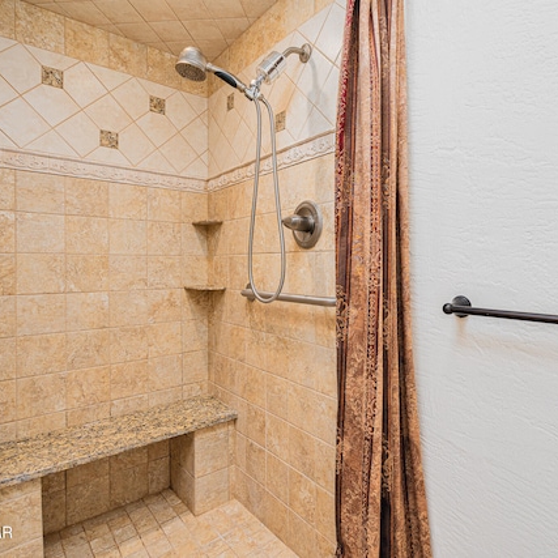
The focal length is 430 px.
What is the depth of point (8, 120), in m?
1.514
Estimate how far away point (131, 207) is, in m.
1.764
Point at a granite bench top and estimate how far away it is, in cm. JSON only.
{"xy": [88, 443], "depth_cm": 151.8}
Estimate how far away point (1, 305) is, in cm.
149.5
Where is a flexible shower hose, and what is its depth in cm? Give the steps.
Location: (255, 201)
Endpoints: (260, 94), (265, 303)
Size in the image = √((265 − 260)² + (303 − 94)²) = 209 px
Actual size ≈ 69.6 cm
Depth = focal length × actual size ÷ size in the image = 430 × 69.6 ÷ 209 = 143.2 cm
